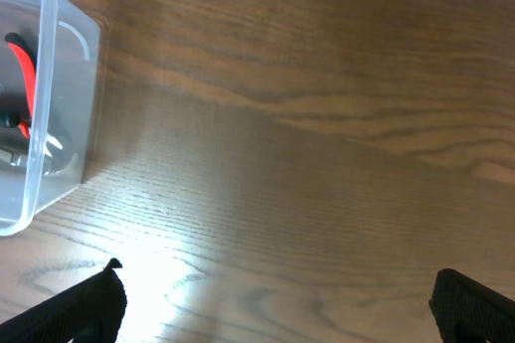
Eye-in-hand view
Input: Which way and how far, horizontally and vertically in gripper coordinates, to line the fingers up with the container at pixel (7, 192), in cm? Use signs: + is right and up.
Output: -26.7, -7.4
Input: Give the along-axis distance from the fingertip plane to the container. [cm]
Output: 20.9
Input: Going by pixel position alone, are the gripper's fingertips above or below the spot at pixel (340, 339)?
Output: above
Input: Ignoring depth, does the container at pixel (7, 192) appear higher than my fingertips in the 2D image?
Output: yes
